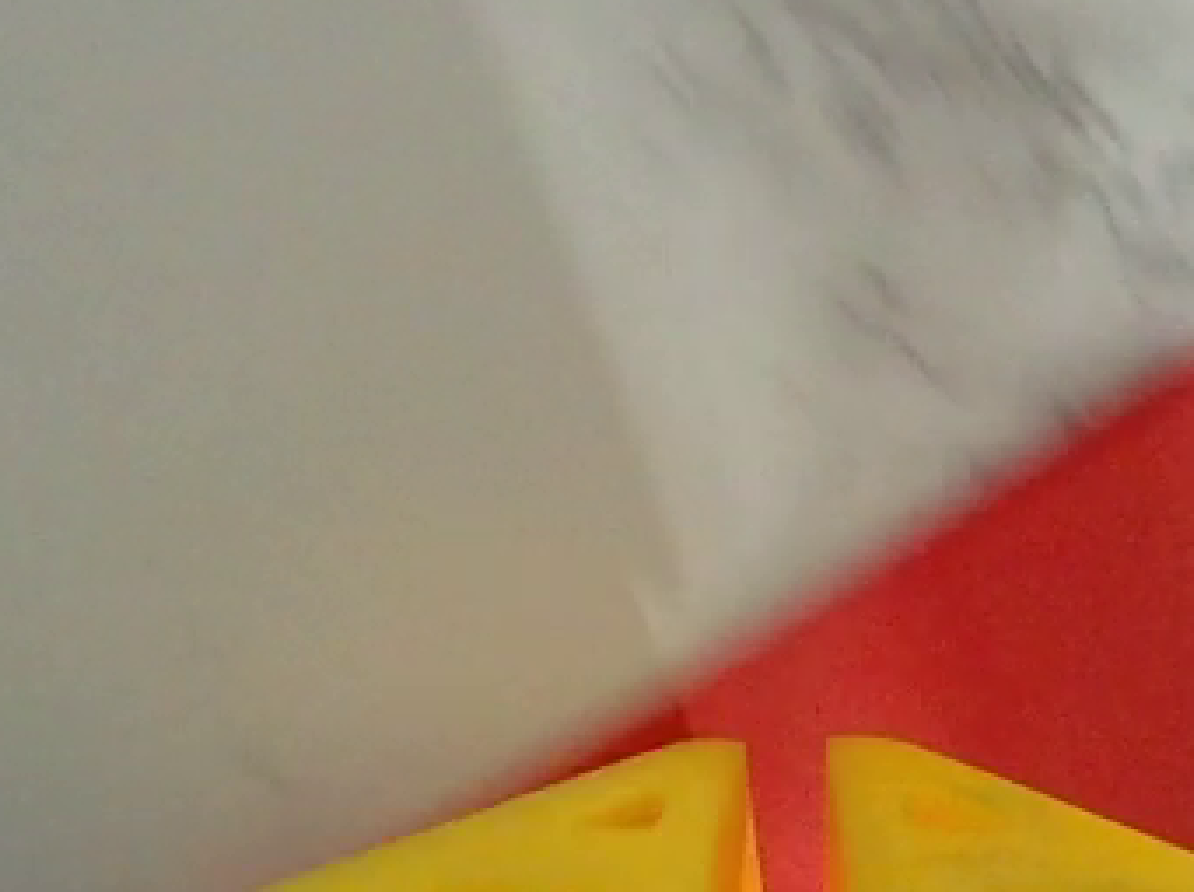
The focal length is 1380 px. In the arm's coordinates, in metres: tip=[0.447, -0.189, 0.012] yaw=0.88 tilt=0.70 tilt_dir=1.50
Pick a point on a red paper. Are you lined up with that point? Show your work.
Red paper: pixel (1055, 603)
Where the gripper would land if lowered vertically: (783, 809)
Gap right in the image ≈ 0.022 m
Gap up in the image ≈ 0.012 m
Image right, in the arm's axes = (cos(yaw), sin(yaw)) = (cos(0.88), sin(0.88)) = (0.637, 0.771)
Image up, in the arm's axes = (-sin(yaw), cos(yaw)) = (-0.771, 0.637)
Move = gap right * image right + gap up * image up = 0.022 * (0.637, 0.771) + 0.012 * (-0.771, 0.637) = (0.005, 0.025) m
Goal = tip + move = (0.447, -0.189) + (0.005, 0.025) = (0.452, -0.164) m
Length of the move = sqrt(0.005^2 + 0.025^2) = 0.025 m
Lined up (within 0.02 m)? 0.025 >= 0.02, so no
